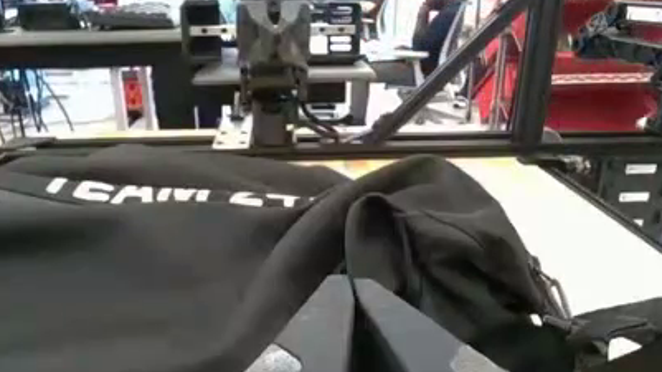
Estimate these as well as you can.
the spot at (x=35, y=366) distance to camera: 239 millimeters.
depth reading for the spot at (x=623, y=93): 1911 millimeters.
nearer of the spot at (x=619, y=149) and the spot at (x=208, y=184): The spot at (x=208, y=184).
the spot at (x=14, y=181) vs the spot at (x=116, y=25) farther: The spot at (x=116, y=25).
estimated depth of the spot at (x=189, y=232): 326 millimeters.
